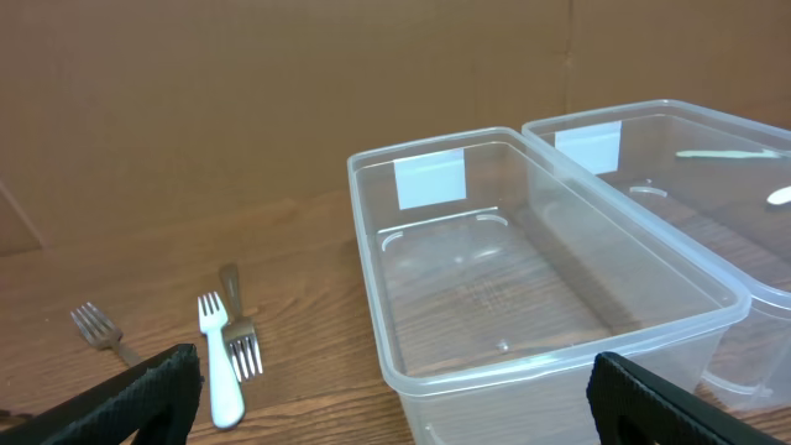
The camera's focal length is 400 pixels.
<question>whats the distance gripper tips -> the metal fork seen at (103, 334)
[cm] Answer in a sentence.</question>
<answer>The metal fork seen at (103, 334) sits 40.8 centimeters from the gripper's fingertips.</answer>
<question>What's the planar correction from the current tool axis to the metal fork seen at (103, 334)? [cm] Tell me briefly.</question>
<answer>Move 28.2 centimeters left and 19.1 centimeters down.</answer>
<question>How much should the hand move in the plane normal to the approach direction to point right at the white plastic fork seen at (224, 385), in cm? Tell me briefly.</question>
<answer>It's 13.2 centimeters left and 17.3 centimeters down.</answer>
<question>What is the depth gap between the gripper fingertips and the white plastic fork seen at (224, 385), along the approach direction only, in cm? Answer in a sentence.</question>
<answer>Only counting the approach direction, the white plastic fork seen at (224, 385) is forward of the fingertip plane by 14.9 centimeters.</answer>
